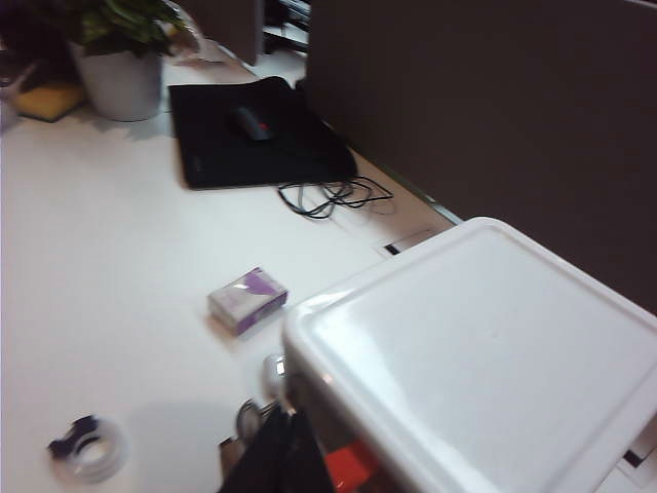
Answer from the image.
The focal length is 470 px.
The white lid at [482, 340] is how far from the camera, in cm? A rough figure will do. 22
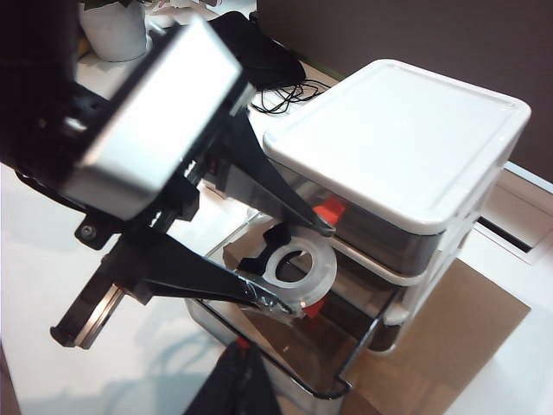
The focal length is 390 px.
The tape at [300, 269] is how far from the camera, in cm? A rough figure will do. 23
